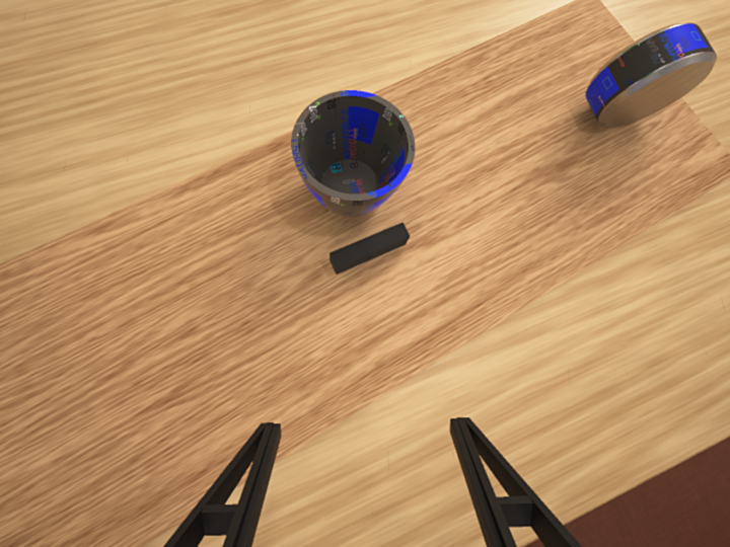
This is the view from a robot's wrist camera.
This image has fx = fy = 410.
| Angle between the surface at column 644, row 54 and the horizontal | 41° |
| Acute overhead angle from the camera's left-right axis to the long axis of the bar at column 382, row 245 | 25° |
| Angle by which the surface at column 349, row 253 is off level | 0° |
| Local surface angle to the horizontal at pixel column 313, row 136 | 79° |
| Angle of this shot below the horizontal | 75° |
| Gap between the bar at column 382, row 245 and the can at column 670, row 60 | 19.3 cm |
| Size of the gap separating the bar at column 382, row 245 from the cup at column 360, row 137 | 1.7 cm |
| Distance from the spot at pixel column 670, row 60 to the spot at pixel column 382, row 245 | 24.7 cm |
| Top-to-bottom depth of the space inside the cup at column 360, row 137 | 6.2 cm |
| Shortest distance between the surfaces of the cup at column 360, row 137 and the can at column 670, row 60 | 17.3 cm |
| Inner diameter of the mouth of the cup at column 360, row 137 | 7.5 cm |
